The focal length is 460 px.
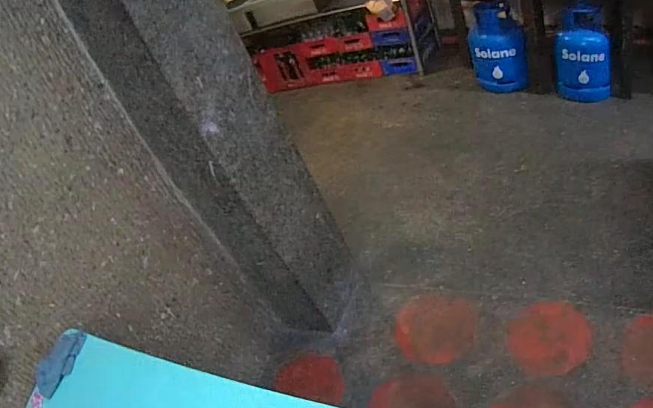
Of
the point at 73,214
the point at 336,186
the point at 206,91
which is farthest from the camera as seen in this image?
the point at 336,186

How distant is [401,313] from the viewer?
1.413m

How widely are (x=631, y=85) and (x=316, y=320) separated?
6.099ft

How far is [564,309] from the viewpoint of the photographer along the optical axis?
119.6cm

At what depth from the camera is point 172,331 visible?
112.5 centimetres

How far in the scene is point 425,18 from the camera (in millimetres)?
2727

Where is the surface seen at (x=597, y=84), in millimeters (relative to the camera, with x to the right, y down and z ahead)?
(1298, -666, 1951)

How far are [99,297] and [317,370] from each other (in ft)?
2.346

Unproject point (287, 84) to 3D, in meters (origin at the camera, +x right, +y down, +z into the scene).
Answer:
(-0.312, -0.909, 3.381)

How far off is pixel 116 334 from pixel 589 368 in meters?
1.224

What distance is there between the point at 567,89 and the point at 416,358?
1619 mm

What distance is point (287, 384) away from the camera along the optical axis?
137.8 cm

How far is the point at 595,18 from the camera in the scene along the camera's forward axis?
184.9 centimetres

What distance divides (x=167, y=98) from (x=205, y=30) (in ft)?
0.605

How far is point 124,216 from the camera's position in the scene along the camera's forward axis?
1011mm

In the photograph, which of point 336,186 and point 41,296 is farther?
point 336,186

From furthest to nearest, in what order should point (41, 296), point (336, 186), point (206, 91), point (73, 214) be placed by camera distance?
point (336, 186), point (206, 91), point (73, 214), point (41, 296)

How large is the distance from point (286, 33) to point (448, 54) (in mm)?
1154

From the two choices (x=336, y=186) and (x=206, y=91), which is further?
(x=336, y=186)

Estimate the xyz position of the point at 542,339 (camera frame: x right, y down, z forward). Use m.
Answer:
(0.606, 0.368, 1.142)

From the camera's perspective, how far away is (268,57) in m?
3.280

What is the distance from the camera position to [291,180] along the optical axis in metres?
1.255
